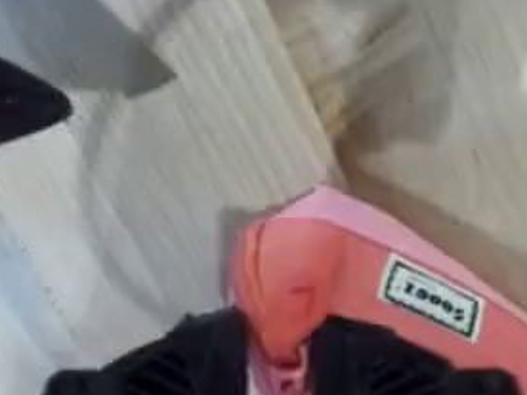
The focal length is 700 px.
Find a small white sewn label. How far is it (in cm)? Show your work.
Position in the image: (415, 291)
Opposite edges: (383, 274), (480, 319)
Apparent size = sqrt((480 - 383)**2 + (319 - 274)**2) = 107 px
Actual size ~ 3.4 cm
Depth = focal length * actual size / apparent size = 700 * 3.4 / 107 = 22.2 cm
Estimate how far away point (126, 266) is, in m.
0.30
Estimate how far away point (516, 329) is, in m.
0.22
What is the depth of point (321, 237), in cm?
22.0
